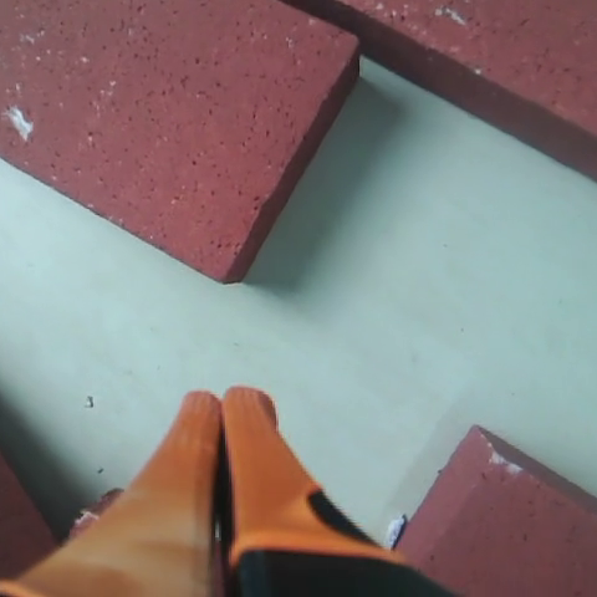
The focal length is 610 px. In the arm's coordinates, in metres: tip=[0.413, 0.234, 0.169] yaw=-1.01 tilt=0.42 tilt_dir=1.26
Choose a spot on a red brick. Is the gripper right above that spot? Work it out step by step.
Red brick: at (180, 115)
Where the gripper would land: (323, 323)
Error right in the picture ≈ -0.057 m
Error up in the picture ≈ 0.093 m
Picture right, in the arm's axes = (cos(yaw), sin(yaw)) = (cos(-1.01), sin(-1.01)) = (0.532, -0.847)
Picture up, in the arm's axes = (-sin(yaw), cos(yaw)) = (0.847, 0.532)
Move = error right · picture right + error up · picture up = -0.057 · (0.532, -0.847) + 0.093 · (0.847, 0.532) = (0.048, 0.098) m
Goal = tip + move = (0.413, 0.234) + (0.048, 0.098) = (0.461, 0.332) m
Distance to move = √(0.048² + 0.098²) = 0.109 m
Lined up (within 0.02 m)? 0.109 ≥ 0.02, so no
